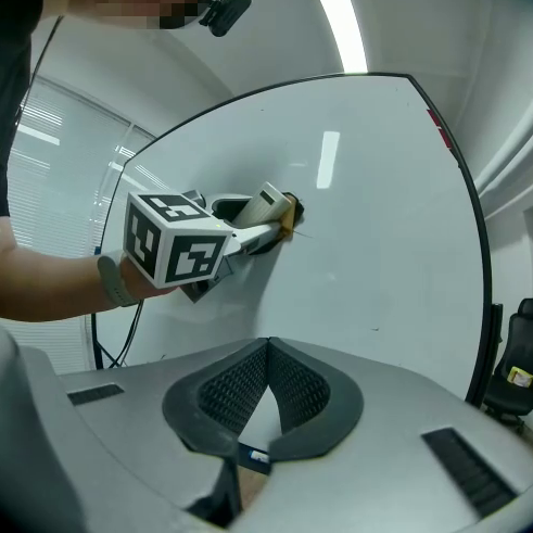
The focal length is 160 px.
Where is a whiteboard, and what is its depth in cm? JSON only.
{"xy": [363, 216], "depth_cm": 22.1}
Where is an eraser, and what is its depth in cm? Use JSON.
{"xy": [271, 205], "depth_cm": 23.3}
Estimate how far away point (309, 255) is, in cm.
24.0
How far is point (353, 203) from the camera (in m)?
0.228
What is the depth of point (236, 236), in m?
0.195
